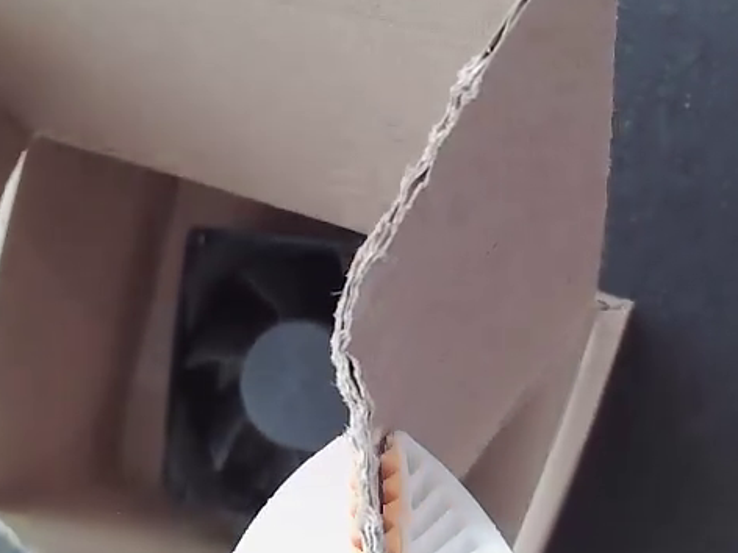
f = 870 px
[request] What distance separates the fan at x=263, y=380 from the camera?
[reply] In camera coordinates, the fan at x=263, y=380 has a depth of 10.4 in.
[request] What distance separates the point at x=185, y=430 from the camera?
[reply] In camera coordinates, the point at x=185, y=430 has a depth of 11.0 in.
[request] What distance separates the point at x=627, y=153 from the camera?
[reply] In camera coordinates, the point at x=627, y=153 has a depth of 10.5 in.
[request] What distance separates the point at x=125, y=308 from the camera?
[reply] In camera coordinates, the point at x=125, y=308 has a depth of 12.1 in.
